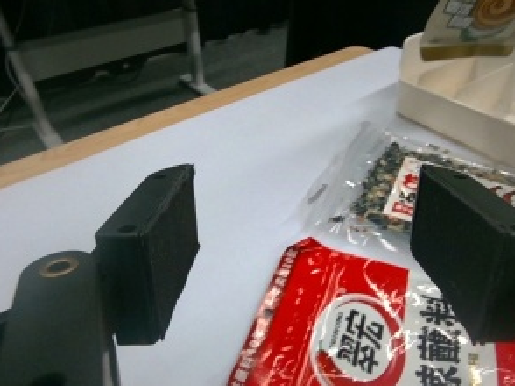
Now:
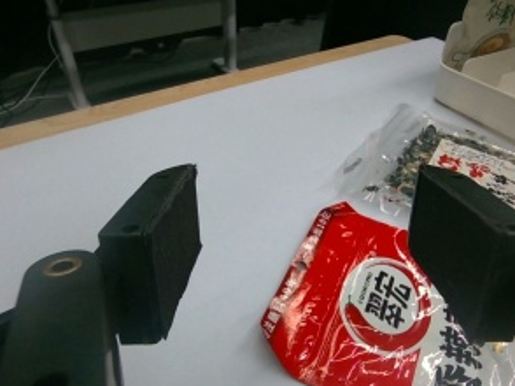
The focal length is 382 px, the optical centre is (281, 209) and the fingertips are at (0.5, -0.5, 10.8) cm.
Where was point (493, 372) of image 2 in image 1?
out of view
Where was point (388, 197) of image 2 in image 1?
[354, 226]
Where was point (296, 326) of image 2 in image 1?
[265, 384]
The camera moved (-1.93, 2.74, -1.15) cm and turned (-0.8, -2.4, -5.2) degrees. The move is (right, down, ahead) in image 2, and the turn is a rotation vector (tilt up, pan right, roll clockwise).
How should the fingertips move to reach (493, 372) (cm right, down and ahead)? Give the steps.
In image 1: out of view, so can't triangulate
Estimated depth ≈ 23.1 cm
Right of the camera ≈ 12.9 cm
Down from the camera ≈ 10.0 cm
Offset = (right, down, depth) − fingertips = (12.9, 10.0, 23.1) − (0.5, -0.5, 10.8) = (12.4, 10.5, 12.3) cm
If I closed now, would that point be between the fingertips? no
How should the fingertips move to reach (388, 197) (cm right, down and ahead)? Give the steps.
In image 1: (354, 226)
Lens distortion: small
Without the rotation = (354, 226) rotated by (0.8, 2.4, 5.2) degrees = (369, 228)
Parallax in y = 228 − 197 = 31 px
Pixels from centre = 228 − 209 = 19 px
Depth = (focal length × move down − pixels from centre × move ahead) ÷ parallax = (382 × 2.74 − 19 × (-1.15)) ÷ 31 = (1046.68 − (-21.85)) ÷ 31 = 1068.53 ÷ 31 = 34.5 cm
Right of the camera = (x − centre x) × depth ÷ focal length = (388 − 281) × 34.5 ÷ 382 = 9.7 cm
Down from the camera = (y − centre y) × depth ÷ focal length = (197 − 209) × 34.5 ÷ 382 = -1.1 cm
Offset = (right, down, depth) − fingertips = (9.7, -1.1, 34.5) − (0.5, -0.5, 10.8) = (9.2, -0.6, 23.7) cm
If I closed now, would that point be between the fingertips? no
